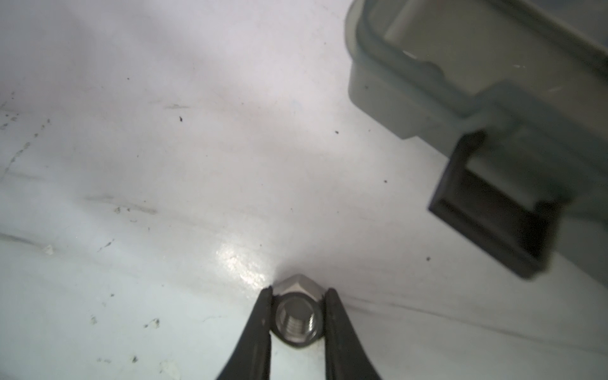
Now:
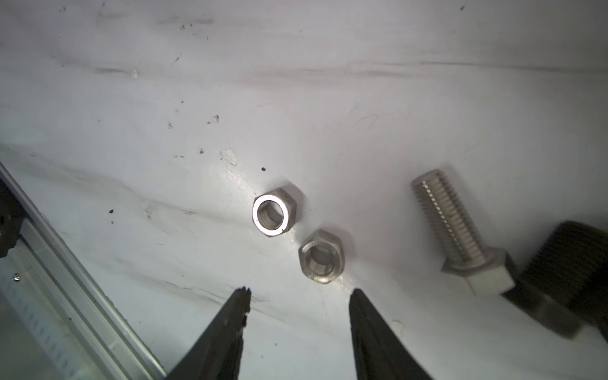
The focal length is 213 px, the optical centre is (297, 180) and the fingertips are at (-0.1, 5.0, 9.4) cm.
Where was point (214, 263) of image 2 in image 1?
out of view
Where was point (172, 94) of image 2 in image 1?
[100, 284]
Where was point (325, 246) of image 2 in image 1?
out of view
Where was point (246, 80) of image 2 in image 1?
[196, 286]
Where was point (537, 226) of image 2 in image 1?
out of view
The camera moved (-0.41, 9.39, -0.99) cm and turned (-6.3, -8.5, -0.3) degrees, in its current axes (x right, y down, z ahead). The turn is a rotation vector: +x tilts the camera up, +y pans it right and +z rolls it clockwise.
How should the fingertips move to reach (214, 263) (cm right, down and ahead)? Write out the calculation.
In image 1: out of view, so can't triangulate
Depth by eye ~ 15.3 cm
Right of the camera ~ -5.9 cm
Down from the camera ~ 5.6 cm
Offset = (right, down, depth) - fingertips = (-5.9, 5.6, 15.3) - (-0.1, 5.0, 9.4) = (-5.8, 0.6, 5.9) cm
Between the fingers? no
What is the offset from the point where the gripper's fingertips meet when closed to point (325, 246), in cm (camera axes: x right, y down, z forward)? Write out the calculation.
In image 1: out of view, so can't triangulate
Depth by eye ~ 11.4 cm
Right of the camera ~ 1.5 cm
Down from the camera ~ 3.3 cm
Offset = (right, down, depth) - fingertips = (1.5, 3.3, 11.4) - (-0.1, 5.0, 9.4) = (1.6, -1.7, 2.0) cm
Between the fingers? no
